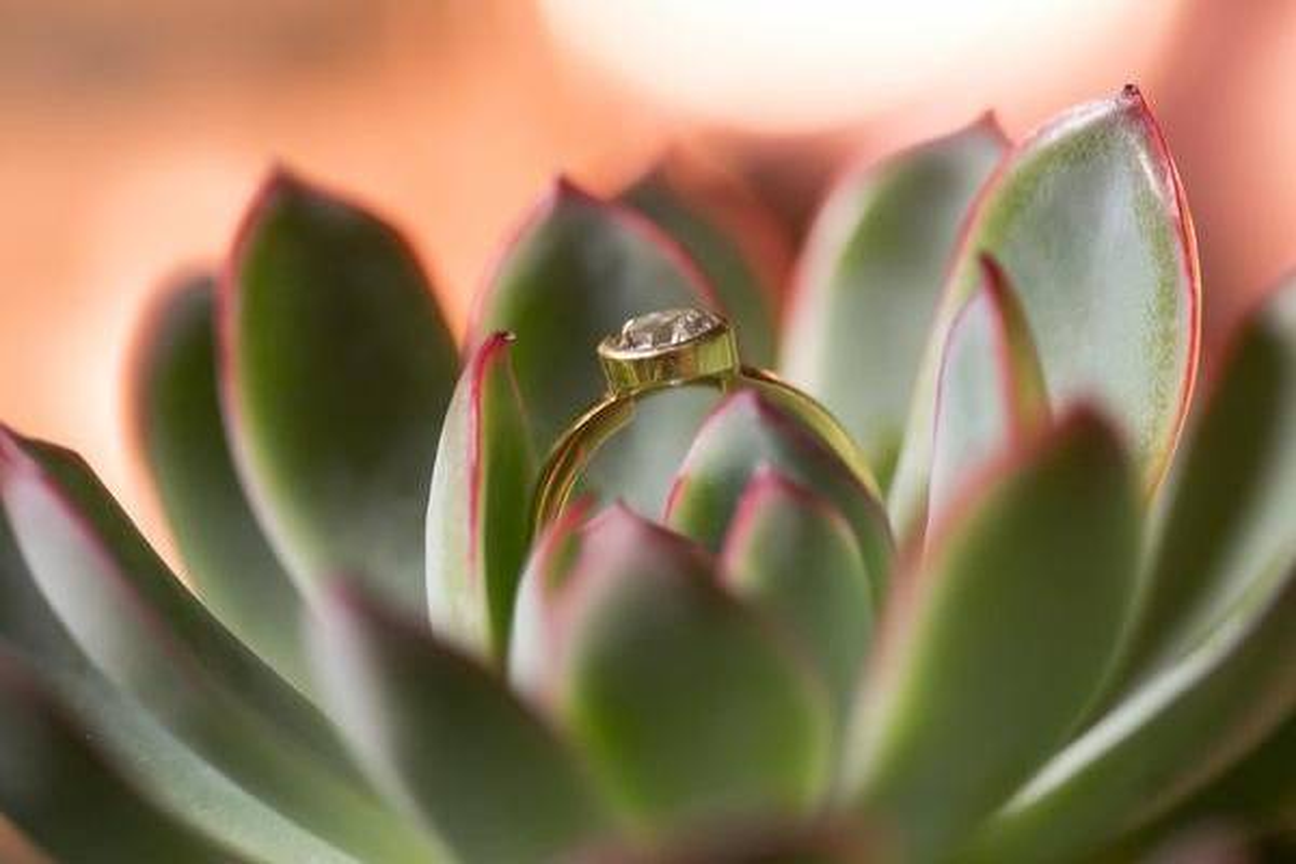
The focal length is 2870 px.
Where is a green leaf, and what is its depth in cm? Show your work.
Location: (1083, 281)
Endpoints: (919, 528), (1139, 96)
Size in pixels = sqrt((1139 - 919)^2 + (528 - 96)^2) = 485 px
Actual size: about 2.7 cm
Distance from the camera = focal length * actual size / size in pixels = 2870 * 2.7 / 485 = 16.0 cm
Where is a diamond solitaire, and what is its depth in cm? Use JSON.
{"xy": [668, 351], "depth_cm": 16.4}
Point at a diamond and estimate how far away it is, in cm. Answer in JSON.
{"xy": [664, 329], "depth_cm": 16.6}
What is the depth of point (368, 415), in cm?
18.4
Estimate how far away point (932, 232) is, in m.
0.181
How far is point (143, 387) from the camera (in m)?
0.182
